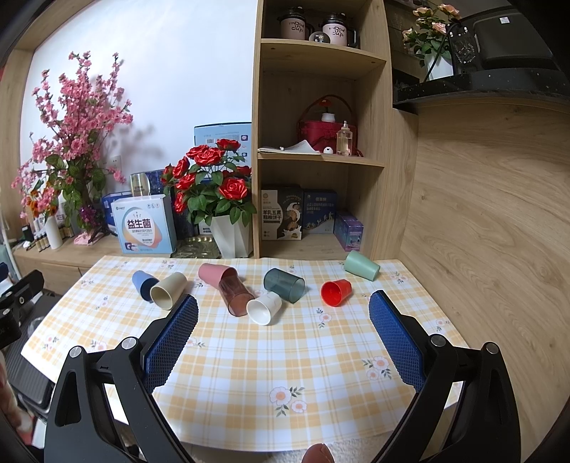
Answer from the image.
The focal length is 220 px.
> State whether the light green cup at column 357, row 264 lies to the right or left of the white cup at column 262, row 309 as seen in the image.
right
> Is the red cup at column 333, row 291 too wide to go between the gripper's fingers at their full opening of 38 mm? True or false?
True
